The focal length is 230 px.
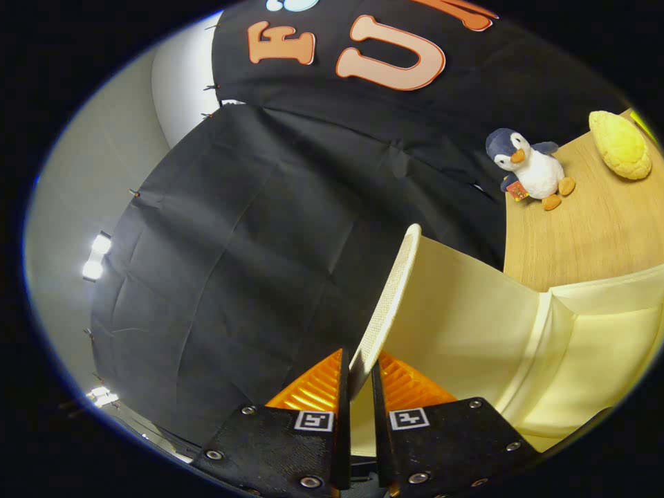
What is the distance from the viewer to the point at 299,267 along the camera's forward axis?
2.512 feet

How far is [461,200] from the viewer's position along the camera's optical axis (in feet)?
2.57

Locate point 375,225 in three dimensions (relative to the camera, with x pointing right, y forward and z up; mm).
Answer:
(158, 811, 98)

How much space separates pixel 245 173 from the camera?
0.84m

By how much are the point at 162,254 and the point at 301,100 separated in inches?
34.72

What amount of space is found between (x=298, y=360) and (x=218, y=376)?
34.5 centimetres

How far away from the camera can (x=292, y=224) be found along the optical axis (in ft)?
2.61

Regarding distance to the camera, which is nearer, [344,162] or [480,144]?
[480,144]

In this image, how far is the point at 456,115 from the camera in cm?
51.0

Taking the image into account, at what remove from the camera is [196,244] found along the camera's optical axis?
2.482 ft

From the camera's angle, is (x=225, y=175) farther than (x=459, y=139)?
Yes

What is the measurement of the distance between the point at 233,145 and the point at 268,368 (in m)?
1.05

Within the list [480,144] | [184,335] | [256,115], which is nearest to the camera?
[480,144]

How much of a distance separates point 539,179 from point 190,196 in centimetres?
114.5

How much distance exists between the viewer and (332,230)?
796mm

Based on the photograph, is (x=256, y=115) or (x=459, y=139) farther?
(x=256, y=115)

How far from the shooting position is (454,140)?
634mm

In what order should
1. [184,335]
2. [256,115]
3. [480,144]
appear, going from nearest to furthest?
[480,144], [184,335], [256,115]

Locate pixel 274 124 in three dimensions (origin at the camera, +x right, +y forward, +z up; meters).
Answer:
(-0.261, 0.816, 0.608)

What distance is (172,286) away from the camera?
0.71 metres

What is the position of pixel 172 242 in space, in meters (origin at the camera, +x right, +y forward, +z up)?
(-0.642, 0.747, 0.038)

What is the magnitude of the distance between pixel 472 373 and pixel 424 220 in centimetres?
78.9

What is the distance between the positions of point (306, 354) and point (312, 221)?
1.756 feet
